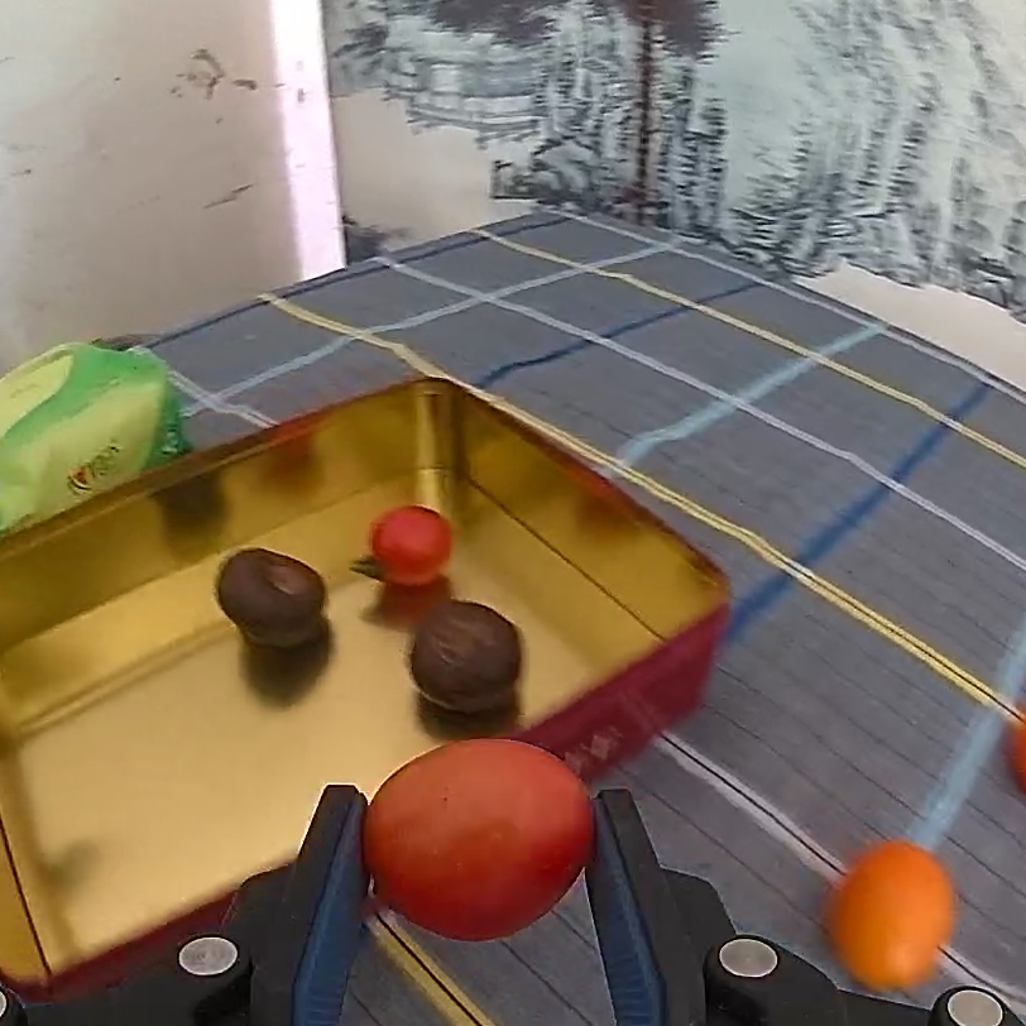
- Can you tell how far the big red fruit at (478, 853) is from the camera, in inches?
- 4.1 in
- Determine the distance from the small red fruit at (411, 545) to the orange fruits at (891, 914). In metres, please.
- 0.205 m
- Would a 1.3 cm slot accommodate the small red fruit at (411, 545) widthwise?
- no
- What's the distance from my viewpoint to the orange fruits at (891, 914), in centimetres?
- 17.1 cm
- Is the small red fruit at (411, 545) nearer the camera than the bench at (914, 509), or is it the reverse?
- the small red fruit
